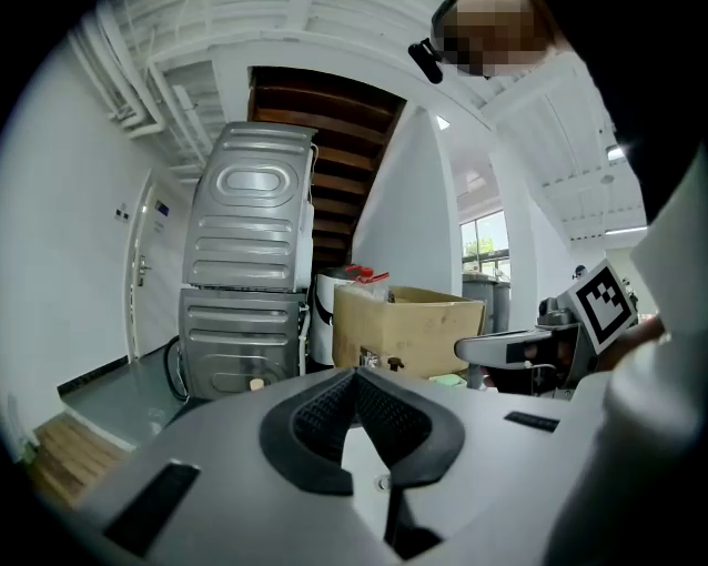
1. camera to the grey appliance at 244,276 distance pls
Approximately 580mm
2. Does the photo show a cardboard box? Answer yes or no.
Yes
